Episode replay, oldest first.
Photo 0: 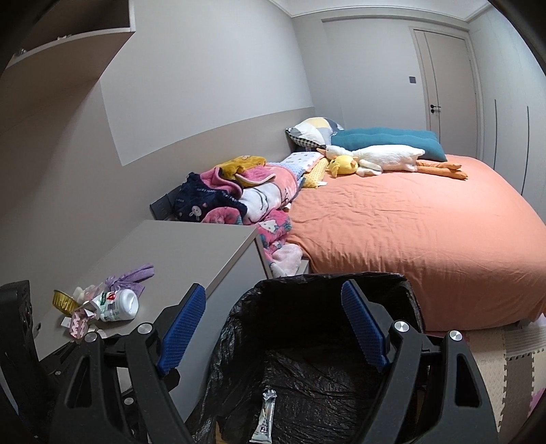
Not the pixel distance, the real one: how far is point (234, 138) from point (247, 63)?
65.7 cm

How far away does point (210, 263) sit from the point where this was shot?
37.7 cm

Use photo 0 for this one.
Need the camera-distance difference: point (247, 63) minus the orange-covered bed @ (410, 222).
33.9 cm

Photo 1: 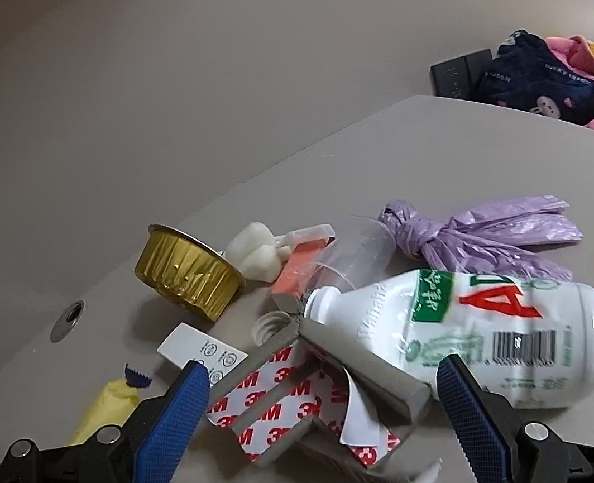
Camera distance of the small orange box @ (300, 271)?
21.8 cm

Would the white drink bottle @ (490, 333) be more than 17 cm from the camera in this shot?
No

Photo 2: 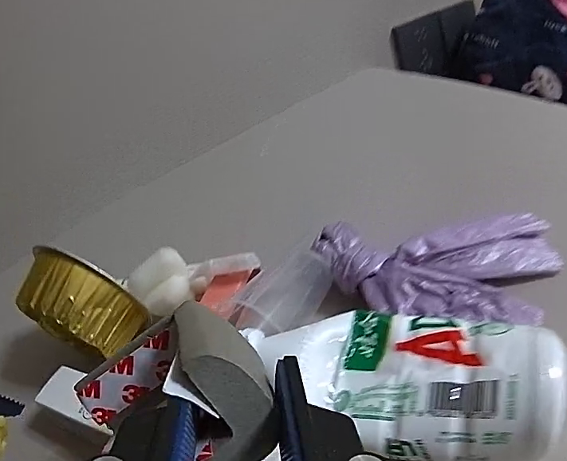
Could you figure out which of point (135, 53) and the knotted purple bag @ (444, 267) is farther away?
Point (135, 53)

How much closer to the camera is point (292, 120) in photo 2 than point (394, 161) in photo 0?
71.9 cm

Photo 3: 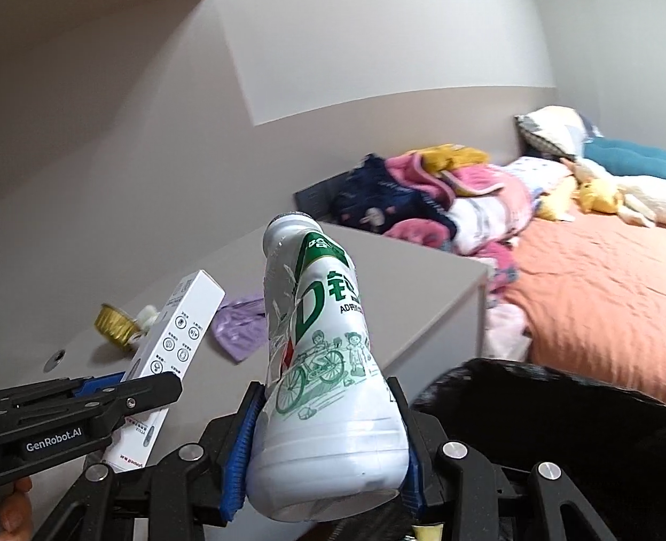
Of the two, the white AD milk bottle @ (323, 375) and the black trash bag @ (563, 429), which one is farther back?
The black trash bag

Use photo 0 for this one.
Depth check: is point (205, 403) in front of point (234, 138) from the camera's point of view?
Yes

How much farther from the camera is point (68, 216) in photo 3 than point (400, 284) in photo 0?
12.4 cm

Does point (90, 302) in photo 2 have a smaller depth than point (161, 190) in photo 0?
Yes

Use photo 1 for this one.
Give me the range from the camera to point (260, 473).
13.9 cm

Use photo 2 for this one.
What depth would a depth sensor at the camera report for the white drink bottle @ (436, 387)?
16.6 cm

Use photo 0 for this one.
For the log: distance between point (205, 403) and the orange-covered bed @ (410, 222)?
94.4 cm

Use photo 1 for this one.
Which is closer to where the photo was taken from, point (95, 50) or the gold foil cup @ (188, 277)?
The gold foil cup @ (188, 277)

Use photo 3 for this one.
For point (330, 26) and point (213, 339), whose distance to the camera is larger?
Point (330, 26)

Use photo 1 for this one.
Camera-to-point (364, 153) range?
37.3 cm

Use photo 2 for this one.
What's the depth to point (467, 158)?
35.0 cm

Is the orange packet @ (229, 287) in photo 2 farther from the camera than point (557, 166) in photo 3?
No

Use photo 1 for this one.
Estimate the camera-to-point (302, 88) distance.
41.3 cm

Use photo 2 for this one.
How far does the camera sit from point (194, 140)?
47.7 cm

